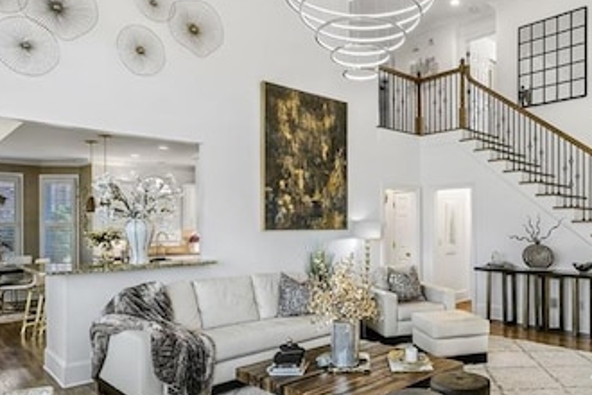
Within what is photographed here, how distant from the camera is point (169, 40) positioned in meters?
5.35

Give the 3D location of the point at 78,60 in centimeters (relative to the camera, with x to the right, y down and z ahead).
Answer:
(-188, -120, 479)

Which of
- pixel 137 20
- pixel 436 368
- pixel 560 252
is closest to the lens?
pixel 436 368

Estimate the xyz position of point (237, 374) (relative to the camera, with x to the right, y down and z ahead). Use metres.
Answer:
(-0.39, 1.28, 3.41)

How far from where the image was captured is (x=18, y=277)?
6855 mm

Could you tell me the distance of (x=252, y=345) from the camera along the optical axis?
4282 millimetres

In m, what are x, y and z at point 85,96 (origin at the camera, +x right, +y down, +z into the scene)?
(-1.84, -0.88, 4.80)

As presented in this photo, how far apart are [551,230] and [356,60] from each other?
3.68 meters

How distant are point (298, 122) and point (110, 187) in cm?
242

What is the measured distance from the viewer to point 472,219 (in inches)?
280

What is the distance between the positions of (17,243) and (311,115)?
3.94 meters

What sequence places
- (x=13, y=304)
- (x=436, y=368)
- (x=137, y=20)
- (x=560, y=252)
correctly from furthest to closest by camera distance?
(x=13, y=304) → (x=560, y=252) → (x=137, y=20) → (x=436, y=368)

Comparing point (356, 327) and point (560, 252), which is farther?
point (560, 252)

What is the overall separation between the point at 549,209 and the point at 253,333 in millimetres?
4466

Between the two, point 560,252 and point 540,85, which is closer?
point 560,252

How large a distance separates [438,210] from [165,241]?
4.87m

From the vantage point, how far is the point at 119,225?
16.5ft

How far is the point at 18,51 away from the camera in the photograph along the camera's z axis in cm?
451

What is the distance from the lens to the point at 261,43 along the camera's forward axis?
6083mm

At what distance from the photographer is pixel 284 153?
20.0ft

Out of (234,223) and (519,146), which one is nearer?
(234,223)

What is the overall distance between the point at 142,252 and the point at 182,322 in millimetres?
898

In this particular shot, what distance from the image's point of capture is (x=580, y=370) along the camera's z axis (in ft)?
13.3
